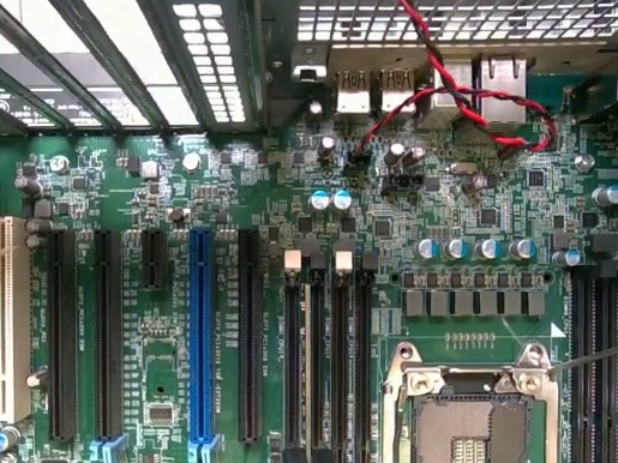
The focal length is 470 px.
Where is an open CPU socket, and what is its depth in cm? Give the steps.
Location: (472, 445)
Edges: (383, 440), (557, 442)
Size in pixels = √((557 - 383)² + (442 - 440)²) = 174 px
Real size ≈ 7.6 cm
Depth = focal length · real size / size in pixels = 470 · 7.6 / 174 = 20.5 cm
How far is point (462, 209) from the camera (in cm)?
20.5
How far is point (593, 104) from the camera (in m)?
0.192
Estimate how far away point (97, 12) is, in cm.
11.6
